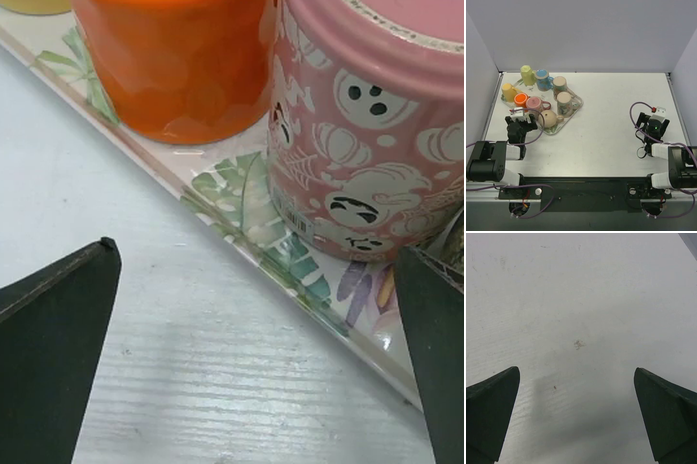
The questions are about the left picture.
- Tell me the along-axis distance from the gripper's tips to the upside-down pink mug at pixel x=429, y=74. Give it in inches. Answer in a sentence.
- The fingertips would come level with the upside-down pink mug at pixel x=429, y=74 after a forward move of 0.5 inches.
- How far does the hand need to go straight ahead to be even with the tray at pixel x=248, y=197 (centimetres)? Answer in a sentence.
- In the pointing direction, the distance still to close between the jaws and the tray at pixel x=248, y=197 is 6.0 centimetres.
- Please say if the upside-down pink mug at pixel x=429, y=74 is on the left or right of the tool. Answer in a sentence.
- With the gripper as reference, the upside-down pink mug at pixel x=429, y=74 sits to the right.
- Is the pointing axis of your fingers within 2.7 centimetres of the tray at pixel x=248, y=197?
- No
